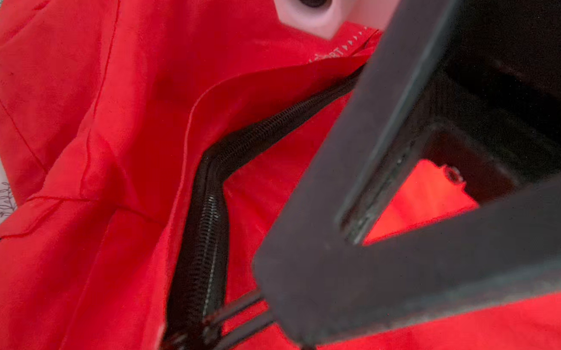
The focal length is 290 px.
please estimate depth for the spot at 3,94
Use inches.

roughly 6.8 inches

please estimate depth for the spot at 13,177
Use inches.

roughly 6.6 inches

please estimate depth for the spot at 42,206
Use inches.

roughly 4.9 inches

